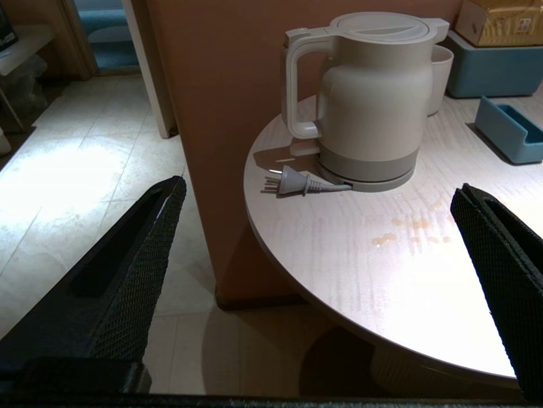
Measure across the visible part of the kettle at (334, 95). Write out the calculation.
True span ≈ 17.6 cm
Opposite edges: (282, 89), (427, 108)
Span in pixels = √((427 − 282)² + (108 − 89)²) = 146 px
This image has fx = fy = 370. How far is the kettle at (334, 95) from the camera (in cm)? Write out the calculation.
Depth = focal length × true span / span in pixels = 370 × 17.6 / 146 = 44.6 cm
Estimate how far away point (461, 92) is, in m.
0.693
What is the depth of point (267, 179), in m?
0.480
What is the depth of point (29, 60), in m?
2.242
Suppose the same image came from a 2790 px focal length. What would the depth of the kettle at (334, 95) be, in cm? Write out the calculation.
Depth = focal length × true span / span in pixels = 2790 × 17.6 / 146 = 336.3 cm
